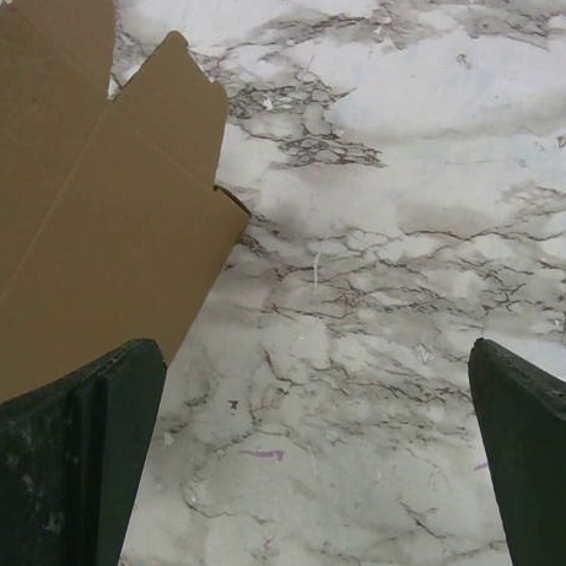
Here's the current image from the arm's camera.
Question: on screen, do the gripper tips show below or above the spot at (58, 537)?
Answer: above

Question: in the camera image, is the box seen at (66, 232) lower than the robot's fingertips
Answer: no

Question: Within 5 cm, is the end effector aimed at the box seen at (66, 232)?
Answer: no

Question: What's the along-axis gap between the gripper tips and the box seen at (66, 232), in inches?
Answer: 2.5

